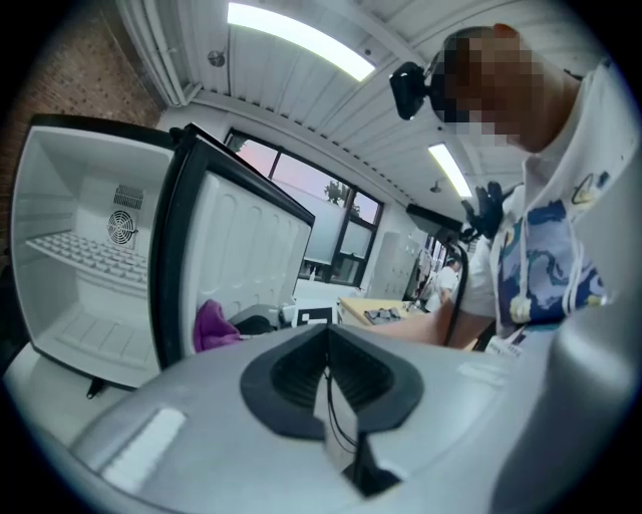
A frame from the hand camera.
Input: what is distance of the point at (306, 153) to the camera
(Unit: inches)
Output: 85.7 inches
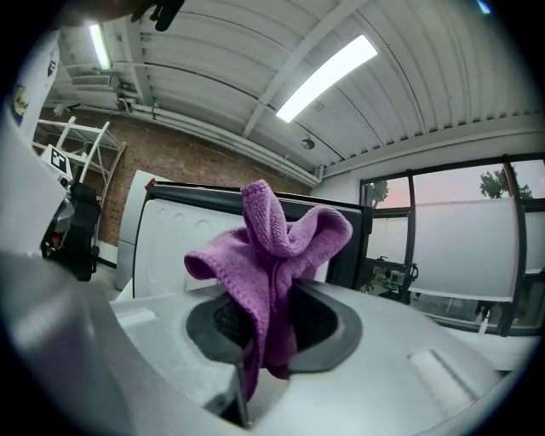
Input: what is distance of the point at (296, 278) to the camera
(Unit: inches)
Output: 3.6 inches
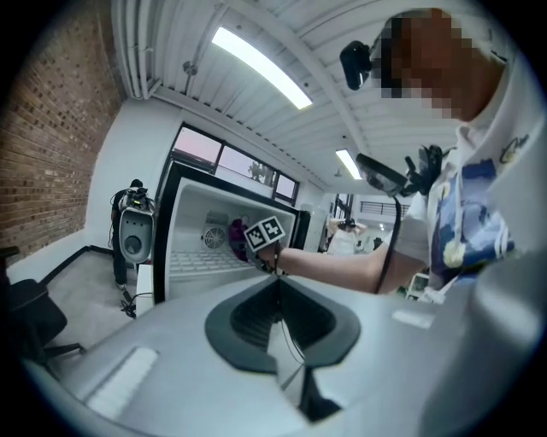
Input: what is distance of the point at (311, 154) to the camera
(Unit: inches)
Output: 102.5 inches
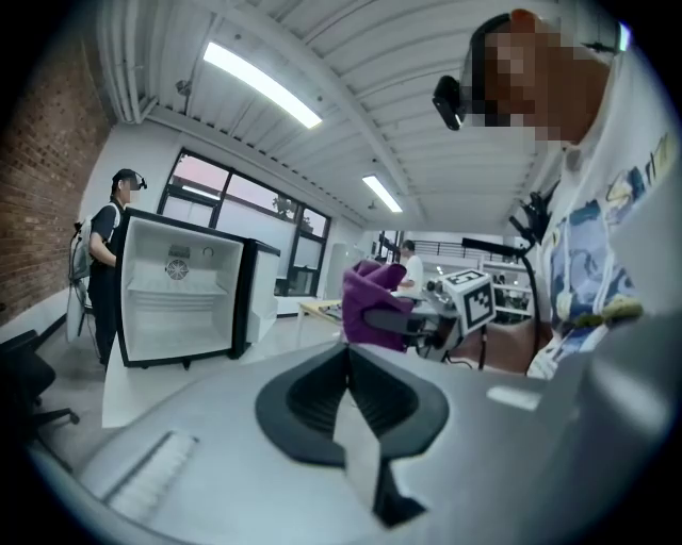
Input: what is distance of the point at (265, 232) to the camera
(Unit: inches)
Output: 106.2 inches
